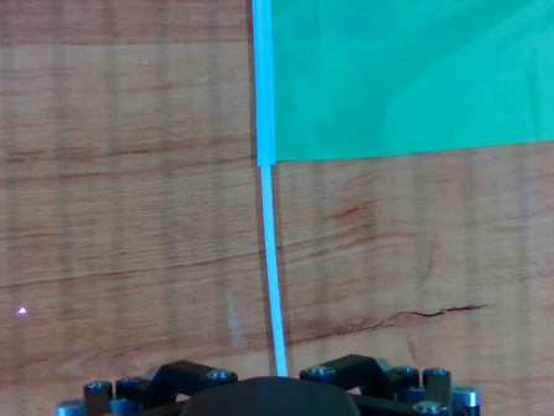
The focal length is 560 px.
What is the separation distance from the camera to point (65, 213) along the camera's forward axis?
441 millimetres

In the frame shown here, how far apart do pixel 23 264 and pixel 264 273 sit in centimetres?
19.0

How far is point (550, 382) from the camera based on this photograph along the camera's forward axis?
451mm

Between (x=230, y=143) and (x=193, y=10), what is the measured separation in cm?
10.7

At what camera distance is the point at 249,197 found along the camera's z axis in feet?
1.461

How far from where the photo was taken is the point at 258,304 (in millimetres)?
445

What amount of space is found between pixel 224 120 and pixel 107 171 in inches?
3.95

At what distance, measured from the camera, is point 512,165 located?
45.0 cm

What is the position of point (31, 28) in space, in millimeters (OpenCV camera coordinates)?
(-191, -140, 440)

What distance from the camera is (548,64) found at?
17.73 inches

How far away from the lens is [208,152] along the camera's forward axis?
444 millimetres

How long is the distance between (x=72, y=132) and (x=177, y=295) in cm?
15.2

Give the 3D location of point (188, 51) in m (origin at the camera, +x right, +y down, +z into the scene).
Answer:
(-0.069, -0.122, 0.444)

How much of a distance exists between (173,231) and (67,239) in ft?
0.272

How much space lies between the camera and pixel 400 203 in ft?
1.470

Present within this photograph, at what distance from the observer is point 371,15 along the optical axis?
1.465ft

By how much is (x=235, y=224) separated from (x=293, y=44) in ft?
0.489

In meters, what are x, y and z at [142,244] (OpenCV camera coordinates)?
(-0.106, 0.029, 0.443)
